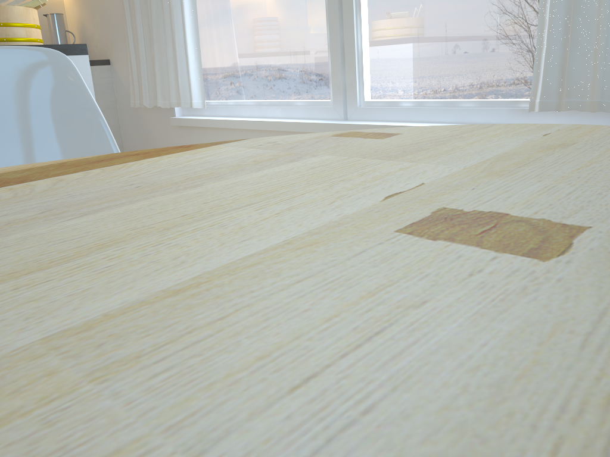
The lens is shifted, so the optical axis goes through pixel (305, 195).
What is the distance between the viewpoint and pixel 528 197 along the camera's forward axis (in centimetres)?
37

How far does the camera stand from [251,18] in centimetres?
290

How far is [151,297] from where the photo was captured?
247 millimetres

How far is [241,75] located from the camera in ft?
10.0

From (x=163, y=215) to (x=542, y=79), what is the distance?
1.69 metres

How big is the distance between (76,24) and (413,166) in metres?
4.23

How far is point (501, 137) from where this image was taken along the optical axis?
634mm

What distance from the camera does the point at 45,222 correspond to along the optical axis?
0.39 meters

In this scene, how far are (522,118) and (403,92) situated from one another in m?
0.55

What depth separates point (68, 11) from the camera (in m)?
4.11

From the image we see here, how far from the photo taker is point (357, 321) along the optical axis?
8.3 inches

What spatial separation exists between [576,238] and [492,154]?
0.26 meters

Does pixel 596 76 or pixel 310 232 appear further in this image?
pixel 596 76

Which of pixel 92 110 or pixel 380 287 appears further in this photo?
pixel 92 110

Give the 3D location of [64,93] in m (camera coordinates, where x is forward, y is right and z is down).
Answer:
(1.09, -0.50, -0.21)

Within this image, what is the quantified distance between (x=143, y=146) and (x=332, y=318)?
12.5 feet

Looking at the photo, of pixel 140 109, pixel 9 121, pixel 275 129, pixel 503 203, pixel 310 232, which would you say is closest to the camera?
pixel 310 232

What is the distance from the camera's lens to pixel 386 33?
92.6 inches

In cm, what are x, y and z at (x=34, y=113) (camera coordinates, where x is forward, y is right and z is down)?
(107, -55, -17)

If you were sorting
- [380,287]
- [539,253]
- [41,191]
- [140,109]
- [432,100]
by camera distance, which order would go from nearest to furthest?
[380,287] → [539,253] → [41,191] → [432,100] → [140,109]

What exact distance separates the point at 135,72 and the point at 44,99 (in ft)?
8.48

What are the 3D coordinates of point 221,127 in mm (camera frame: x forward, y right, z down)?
(3070, -487, -394)

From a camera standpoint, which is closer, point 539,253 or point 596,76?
point 539,253
